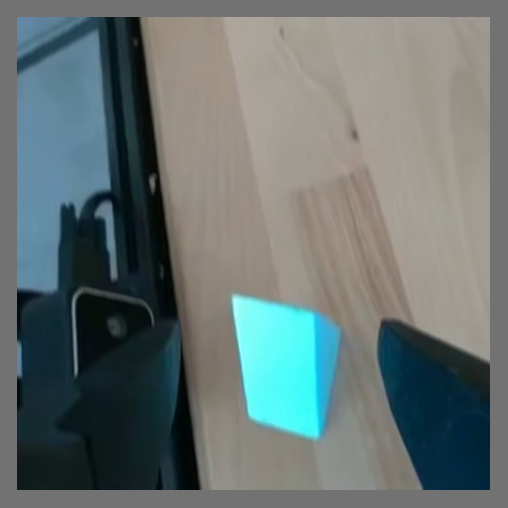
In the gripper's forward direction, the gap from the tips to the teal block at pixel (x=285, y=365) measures 3.7 cm.
